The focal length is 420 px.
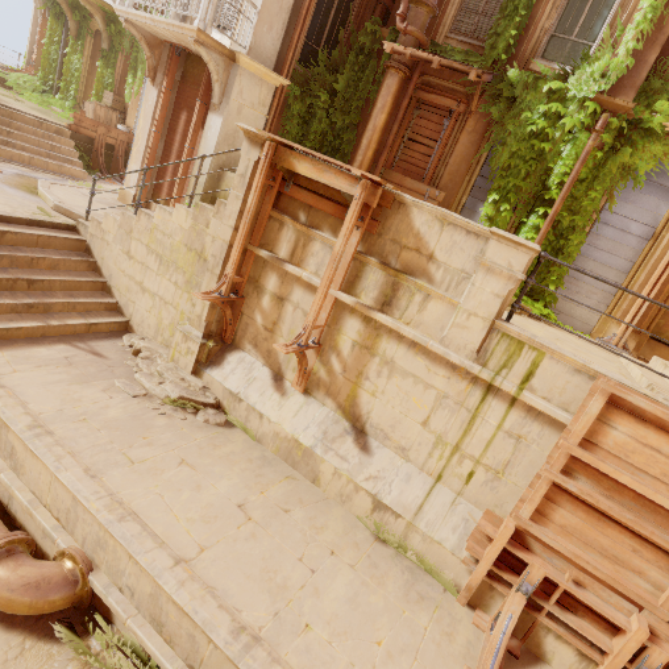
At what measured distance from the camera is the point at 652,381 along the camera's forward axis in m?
5.68

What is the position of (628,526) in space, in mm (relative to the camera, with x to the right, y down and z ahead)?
(3518, 2283, 4766)

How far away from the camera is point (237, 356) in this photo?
7.73 metres

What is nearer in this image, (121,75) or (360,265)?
(360,265)

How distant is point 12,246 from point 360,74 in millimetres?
8661

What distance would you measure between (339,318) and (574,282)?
657 cm

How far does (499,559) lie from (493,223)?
743cm

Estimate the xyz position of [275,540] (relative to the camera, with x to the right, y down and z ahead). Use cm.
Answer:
(-73, 265, 543)

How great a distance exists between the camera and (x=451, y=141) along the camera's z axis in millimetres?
10537

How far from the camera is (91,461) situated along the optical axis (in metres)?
5.57

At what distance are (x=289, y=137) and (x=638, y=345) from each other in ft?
32.4

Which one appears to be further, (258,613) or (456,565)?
(456,565)

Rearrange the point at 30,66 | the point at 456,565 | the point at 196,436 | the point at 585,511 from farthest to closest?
the point at 30,66
the point at 196,436
the point at 456,565
the point at 585,511

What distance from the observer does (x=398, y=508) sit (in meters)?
6.03

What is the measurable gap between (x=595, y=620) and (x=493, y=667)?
1465 millimetres

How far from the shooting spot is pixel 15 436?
18.6ft

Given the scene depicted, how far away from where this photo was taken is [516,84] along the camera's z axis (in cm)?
928

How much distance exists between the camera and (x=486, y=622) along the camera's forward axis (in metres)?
5.34

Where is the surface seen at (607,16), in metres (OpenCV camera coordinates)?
(6.10, -7.08, 9.10)

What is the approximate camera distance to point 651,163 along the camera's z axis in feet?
28.4

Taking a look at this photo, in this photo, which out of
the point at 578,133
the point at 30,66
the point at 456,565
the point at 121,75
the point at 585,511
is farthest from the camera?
the point at 30,66

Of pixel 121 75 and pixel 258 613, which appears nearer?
pixel 258 613

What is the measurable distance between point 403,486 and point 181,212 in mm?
6239
